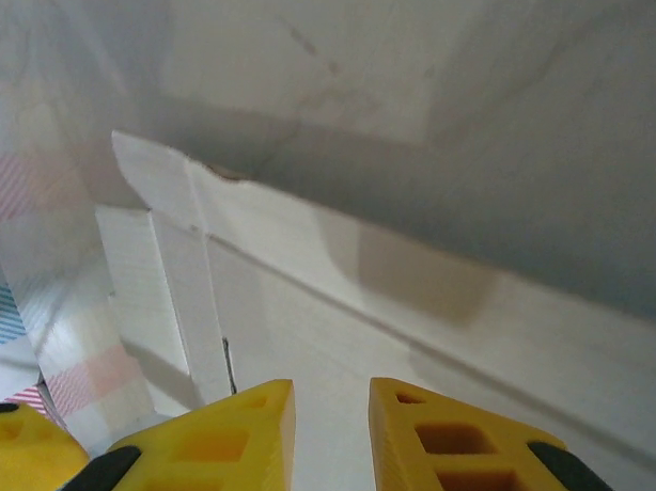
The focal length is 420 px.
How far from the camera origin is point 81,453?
0.560 feet

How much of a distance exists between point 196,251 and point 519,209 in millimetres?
123

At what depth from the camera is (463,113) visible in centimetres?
8.2

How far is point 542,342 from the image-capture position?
83 mm

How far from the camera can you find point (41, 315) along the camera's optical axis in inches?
16.83

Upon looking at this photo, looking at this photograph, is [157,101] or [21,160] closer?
[157,101]

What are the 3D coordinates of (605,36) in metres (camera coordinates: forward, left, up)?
(0.064, -0.042, 0.032)

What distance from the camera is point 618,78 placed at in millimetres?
65

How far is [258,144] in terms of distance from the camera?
0.124 metres

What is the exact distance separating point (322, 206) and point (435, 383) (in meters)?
0.054

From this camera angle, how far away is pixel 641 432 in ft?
0.259

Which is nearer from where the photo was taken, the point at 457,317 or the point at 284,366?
the point at 457,317

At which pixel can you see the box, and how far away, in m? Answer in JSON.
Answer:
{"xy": [340, 317], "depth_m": 0.122}

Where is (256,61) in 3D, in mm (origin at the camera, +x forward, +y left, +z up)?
(114, 19, 50)

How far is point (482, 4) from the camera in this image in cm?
7.3

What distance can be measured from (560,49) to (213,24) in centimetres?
9.4

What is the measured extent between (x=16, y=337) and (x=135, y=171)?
60.6cm
